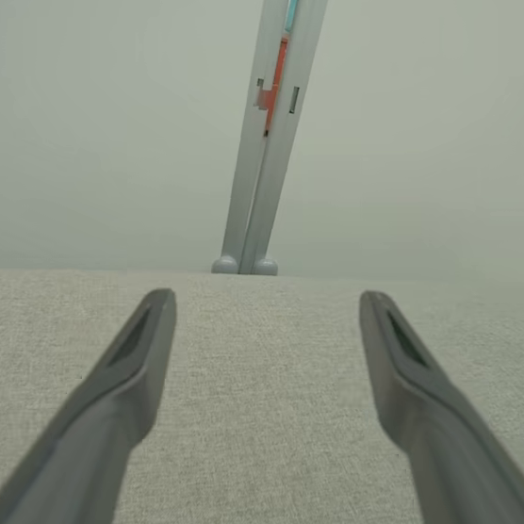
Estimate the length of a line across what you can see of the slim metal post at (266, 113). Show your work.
True size ~ 7.8 cm
Opposite edges: (244, 109), (299, 119)
Size in pixels = sqrt((299 - 244)**2 + (119 - 109)**2) = 56 px
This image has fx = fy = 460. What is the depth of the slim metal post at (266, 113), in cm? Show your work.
Distance = focal length * true size / size in pixels = 460 * 7.8 / 56 = 64.1 cm
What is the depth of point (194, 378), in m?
0.272
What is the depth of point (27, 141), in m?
0.578
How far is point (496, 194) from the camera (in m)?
0.782
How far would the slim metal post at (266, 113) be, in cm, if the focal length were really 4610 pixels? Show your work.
Distance = focal length * true size / size in pixels = 4610 * 7.8 / 56 = 642.1 cm
